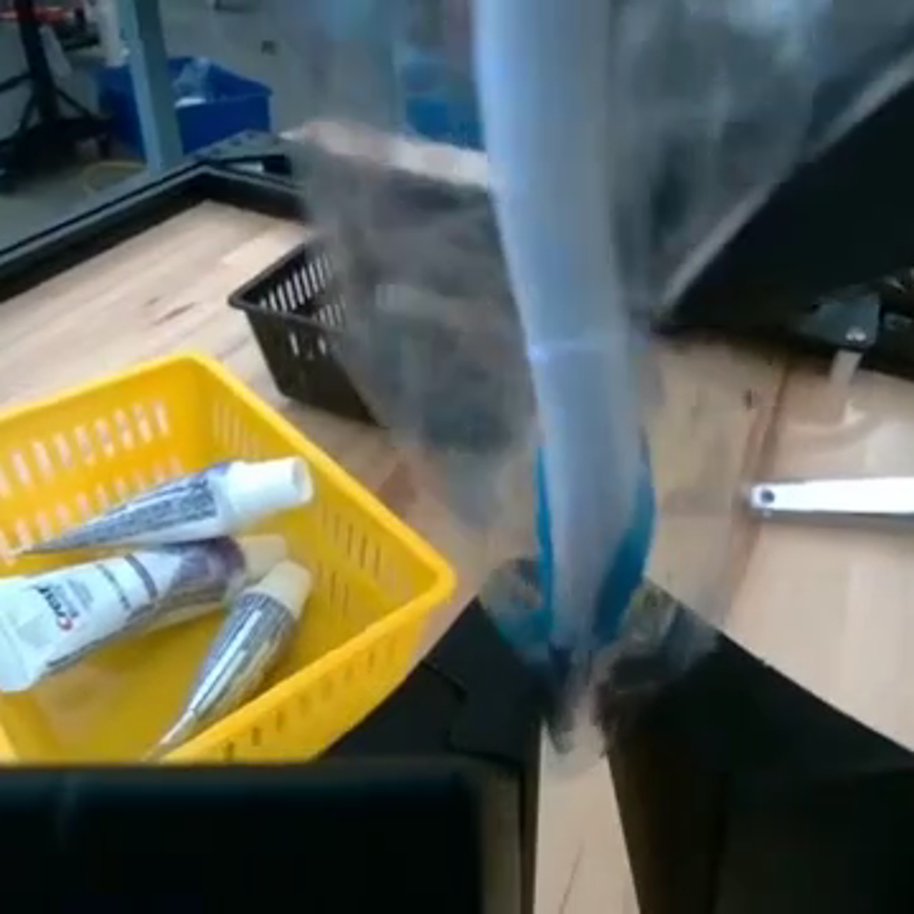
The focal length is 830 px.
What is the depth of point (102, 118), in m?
2.743
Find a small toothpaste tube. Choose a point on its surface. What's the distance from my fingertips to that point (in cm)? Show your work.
Where the fingertips would meet: at (571, 609), depth ≈ 11.0 cm
Small toothpaste tube: at (224, 496), depth ≈ 24.9 cm
Forward = object depth − fingertip depth = 24.9 − 11.0 = 13.9 cm
Right of the fingertips ≈ -9.2 cm
Down from the fingertips ≈ -1.0 cm
Straight-line distance = √(forward² + right² + down²) = √(13.9² + (-9.2)² + (-1.0)²) = 16.7 cm
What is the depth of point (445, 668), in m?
0.075
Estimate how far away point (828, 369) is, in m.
0.428
